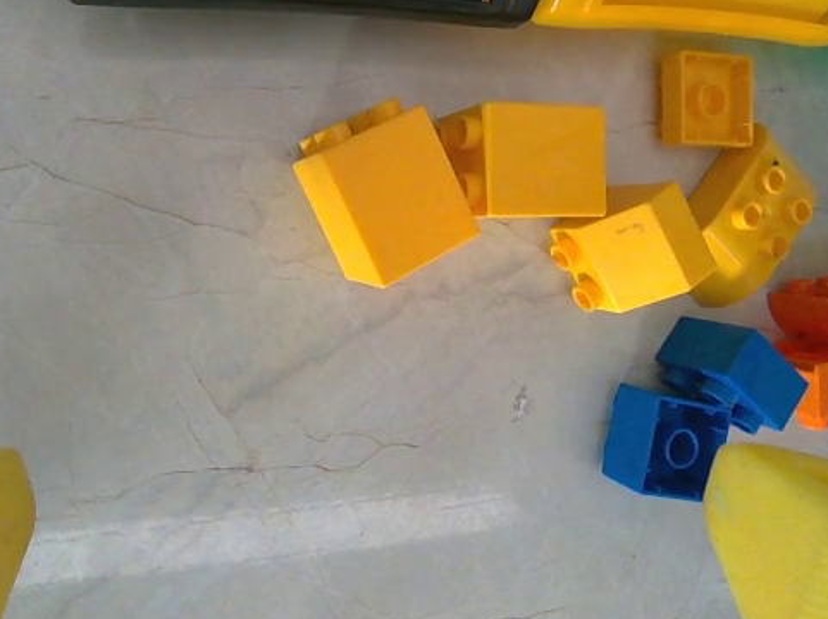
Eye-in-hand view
A box must be placed so both the blue brick at <665, 439> and the yellow lego at <377, 181> are to its right in the image. Which one should it sit just beside, the yellow lego at <377, 181> or the blue brick at <665, 439>?
1) the blue brick
2) the yellow lego
2)
Would taping a card over the right half of the image leave the blue brick at <665, 439> mostly uncovered?
1) yes
2) no
2)
